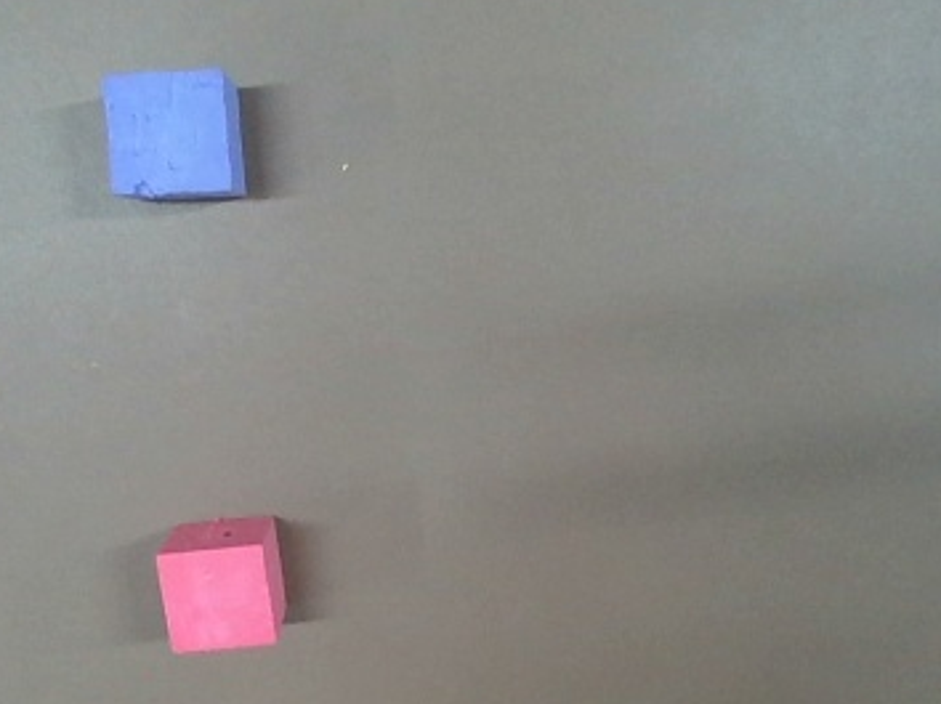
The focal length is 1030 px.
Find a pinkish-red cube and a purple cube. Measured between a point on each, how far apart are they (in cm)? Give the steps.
Pinkish-red cube: at (224, 585), depth ≈ 57.1 cm
Purple cube: at (174, 134), depth ≈ 51.5 cm
Offset across the image ≈ 23.2 cm
Depth offset = 57.1 − 51.5 = 5.6 cm
Distance = √(offset across the image² + depth offset²) = √(23.2² + 5.6²) = 23.9 cm
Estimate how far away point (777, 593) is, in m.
0.640
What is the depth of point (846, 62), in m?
0.568
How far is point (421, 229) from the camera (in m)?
0.585
